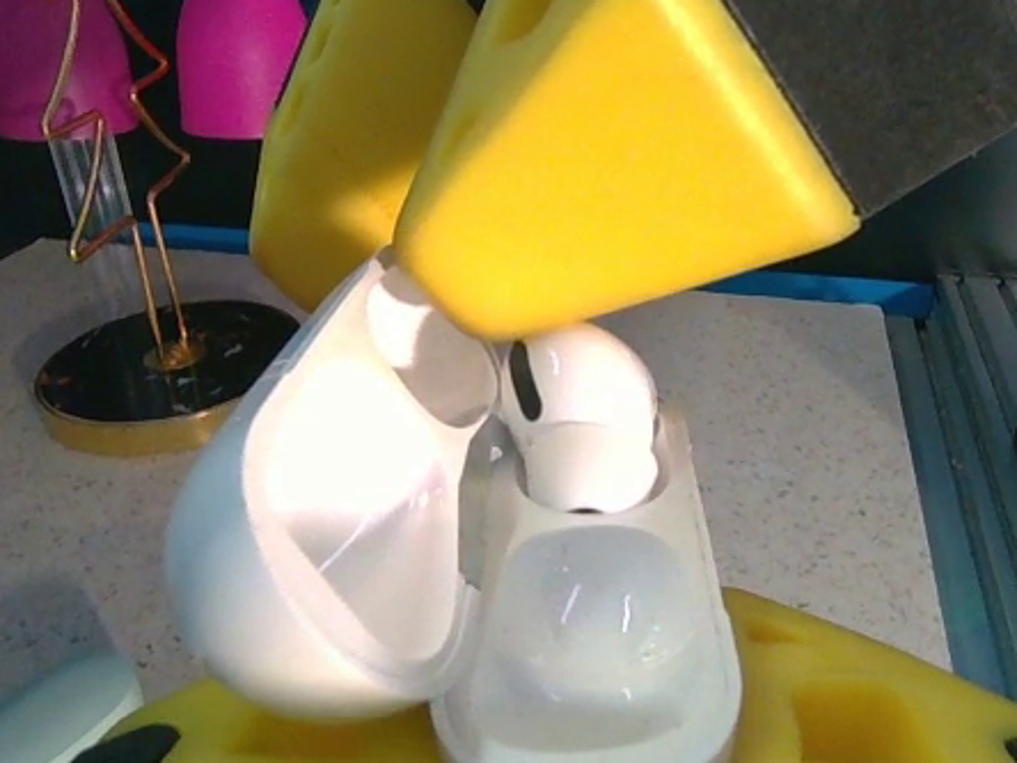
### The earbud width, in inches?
From the image, the width of the earbud is estimated at 0.6 inches.

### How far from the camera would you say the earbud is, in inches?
From the look of it, the earbud is 3.3 inches from the camera.

